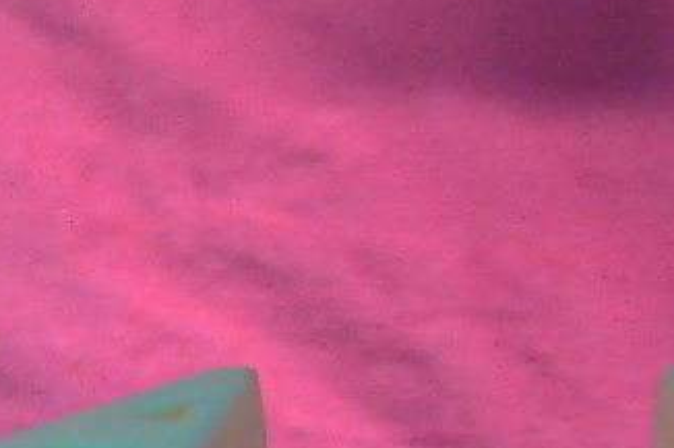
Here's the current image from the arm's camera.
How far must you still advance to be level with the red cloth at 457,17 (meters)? roughly 0.077 m
